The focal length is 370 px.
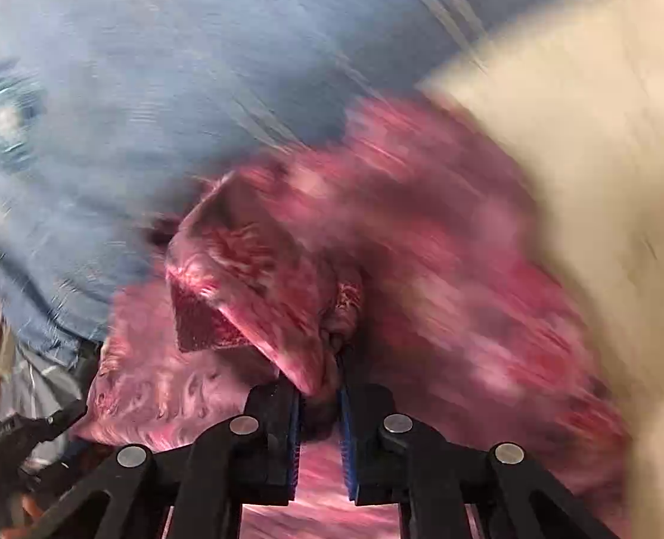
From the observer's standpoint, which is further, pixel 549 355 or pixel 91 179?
pixel 91 179

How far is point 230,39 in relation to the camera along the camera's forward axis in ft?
0.71

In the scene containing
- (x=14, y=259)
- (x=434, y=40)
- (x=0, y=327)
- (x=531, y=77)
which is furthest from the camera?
(x=0, y=327)

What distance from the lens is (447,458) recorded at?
6.8 cm

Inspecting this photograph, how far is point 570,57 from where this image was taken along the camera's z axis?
5.78 inches

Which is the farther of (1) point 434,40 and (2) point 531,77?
(1) point 434,40

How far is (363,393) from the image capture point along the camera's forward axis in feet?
0.32

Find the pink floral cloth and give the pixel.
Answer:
(258, 279)

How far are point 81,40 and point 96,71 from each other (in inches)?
1.42

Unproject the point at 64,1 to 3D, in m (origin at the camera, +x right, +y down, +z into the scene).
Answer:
(-0.234, -0.237, 0.193)

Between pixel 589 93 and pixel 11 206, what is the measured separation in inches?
24.13

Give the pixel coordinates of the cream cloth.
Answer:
[635, 206]

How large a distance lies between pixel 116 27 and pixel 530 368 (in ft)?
1.14

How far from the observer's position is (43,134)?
0.937 ft

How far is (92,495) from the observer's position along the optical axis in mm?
50

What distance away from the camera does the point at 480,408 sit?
10.2cm

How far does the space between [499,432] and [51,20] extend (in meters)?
0.43

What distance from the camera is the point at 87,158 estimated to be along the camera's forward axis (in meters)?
0.30

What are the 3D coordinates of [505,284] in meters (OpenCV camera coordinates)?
(0.058, 0.006, 0.114)
